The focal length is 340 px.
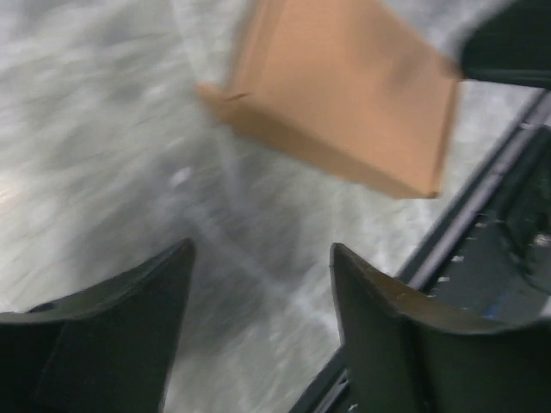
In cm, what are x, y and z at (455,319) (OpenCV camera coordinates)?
(3.6, 2.2, 6.7)

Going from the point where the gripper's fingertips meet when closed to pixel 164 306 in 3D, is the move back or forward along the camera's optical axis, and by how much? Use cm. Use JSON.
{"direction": "back", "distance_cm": 3.8}

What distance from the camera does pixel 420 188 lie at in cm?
18.8

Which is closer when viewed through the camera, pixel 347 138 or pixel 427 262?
pixel 347 138

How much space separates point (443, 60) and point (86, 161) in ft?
0.661

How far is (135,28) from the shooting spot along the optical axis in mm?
142

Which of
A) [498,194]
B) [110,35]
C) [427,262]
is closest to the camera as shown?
[110,35]

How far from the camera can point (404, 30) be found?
0.181 metres

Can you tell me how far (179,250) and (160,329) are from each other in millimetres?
30

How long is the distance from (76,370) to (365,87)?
0.526 ft

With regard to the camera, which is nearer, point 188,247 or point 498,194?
point 188,247

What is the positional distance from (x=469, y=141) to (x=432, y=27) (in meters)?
0.086

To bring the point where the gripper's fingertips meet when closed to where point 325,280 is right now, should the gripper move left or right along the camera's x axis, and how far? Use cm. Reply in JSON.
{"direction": "right", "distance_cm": 3.5}

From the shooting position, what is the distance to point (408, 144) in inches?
7.16

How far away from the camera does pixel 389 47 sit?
0.576ft

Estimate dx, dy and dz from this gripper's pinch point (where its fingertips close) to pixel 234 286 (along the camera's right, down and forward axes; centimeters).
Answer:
(-1.4, 2.0, 1.6)

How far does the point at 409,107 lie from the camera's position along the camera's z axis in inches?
7.18

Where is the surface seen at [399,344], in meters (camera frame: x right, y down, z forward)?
(0.025, 0.027, 0.067)

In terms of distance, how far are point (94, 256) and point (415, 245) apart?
19.0 centimetres

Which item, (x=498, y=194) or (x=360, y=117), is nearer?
(x=360, y=117)

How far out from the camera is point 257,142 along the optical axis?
16.8 centimetres

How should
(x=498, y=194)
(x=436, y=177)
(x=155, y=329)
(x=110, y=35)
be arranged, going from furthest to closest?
1. (x=498, y=194)
2. (x=436, y=177)
3. (x=110, y=35)
4. (x=155, y=329)

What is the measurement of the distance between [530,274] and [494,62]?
0.262m

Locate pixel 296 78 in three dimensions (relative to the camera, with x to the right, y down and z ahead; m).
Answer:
(0.010, -0.056, 0.145)

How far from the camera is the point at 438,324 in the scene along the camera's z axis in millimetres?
61

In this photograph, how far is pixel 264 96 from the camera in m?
0.137

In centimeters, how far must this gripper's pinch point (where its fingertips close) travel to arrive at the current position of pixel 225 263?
2.4
